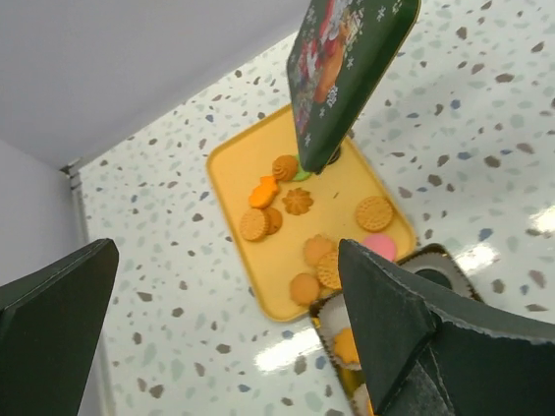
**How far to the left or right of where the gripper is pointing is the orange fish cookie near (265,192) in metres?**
Right by 0.038m

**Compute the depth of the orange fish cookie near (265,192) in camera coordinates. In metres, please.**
~0.568m

